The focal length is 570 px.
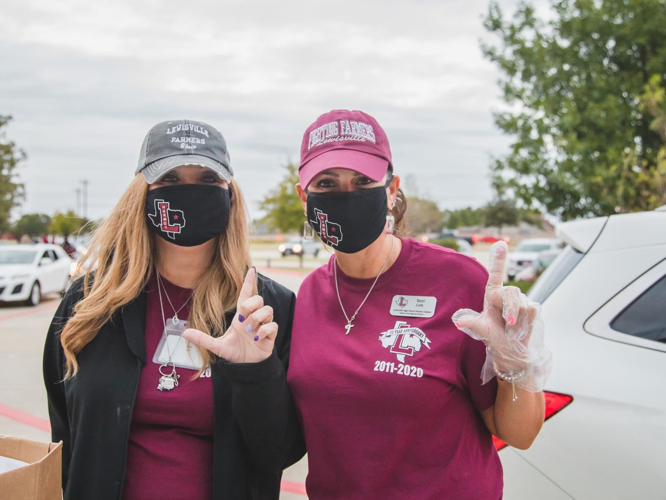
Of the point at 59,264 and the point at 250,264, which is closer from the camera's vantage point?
the point at 250,264

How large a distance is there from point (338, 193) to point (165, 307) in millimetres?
819

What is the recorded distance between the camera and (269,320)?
182 cm

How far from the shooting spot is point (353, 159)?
192 cm

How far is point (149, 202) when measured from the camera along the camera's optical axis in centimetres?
217

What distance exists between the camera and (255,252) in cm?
4556

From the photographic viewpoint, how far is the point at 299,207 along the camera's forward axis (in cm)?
3030

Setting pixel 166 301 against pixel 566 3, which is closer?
pixel 166 301

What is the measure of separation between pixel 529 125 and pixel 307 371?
8.85 metres

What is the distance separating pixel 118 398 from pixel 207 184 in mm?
828

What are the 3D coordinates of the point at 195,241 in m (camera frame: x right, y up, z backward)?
(-0.52, 0.03, -2.18)

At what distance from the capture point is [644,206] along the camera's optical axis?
8.48 metres

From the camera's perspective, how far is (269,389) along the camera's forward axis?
1.82 m

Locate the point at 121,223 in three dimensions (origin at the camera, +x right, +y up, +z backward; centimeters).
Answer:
(-84, 10, -228)

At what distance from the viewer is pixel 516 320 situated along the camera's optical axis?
1.57m

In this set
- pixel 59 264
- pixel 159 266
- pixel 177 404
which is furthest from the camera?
pixel 59 264

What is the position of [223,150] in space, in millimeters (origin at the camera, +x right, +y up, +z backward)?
(-425, 387, -2232)

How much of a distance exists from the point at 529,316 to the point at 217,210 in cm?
121

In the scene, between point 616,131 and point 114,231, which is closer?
point 114,231

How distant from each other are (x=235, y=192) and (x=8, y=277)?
513 inches

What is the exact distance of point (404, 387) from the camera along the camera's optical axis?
171cm

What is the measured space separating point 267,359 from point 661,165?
7520 mm

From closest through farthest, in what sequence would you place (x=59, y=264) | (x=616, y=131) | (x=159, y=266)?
(x=159, y=266) < (x=616, y=131) < (x=59, y=264)
